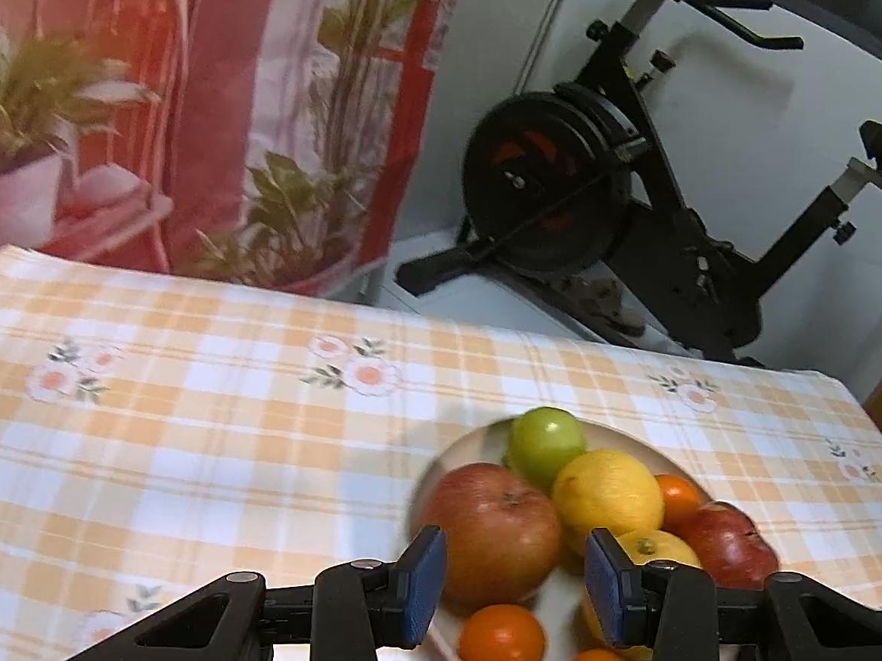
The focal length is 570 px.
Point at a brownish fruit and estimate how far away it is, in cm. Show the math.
Pixel: (501, 527)
Opposite edges: (464, 465), (518, 600)
Size in pixels = √((518 − 464)² + (600 − 465)²) = 145 px
Physical size ≈ 6.3 cm
Distance from the camera = focal length × physical size ÷ size in pixels = 570 × 6.3 ÷ 145 = 24.8 cm
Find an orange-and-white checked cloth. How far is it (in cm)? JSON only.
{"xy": [128, 438], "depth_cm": 26.0}
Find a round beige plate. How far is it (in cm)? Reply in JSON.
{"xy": [556, 602], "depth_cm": 27.1}
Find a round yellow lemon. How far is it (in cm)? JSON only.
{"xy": [602, 489], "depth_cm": 26.3}
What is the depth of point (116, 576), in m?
0.205
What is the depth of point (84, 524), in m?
0.215
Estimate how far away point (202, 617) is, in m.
0.082
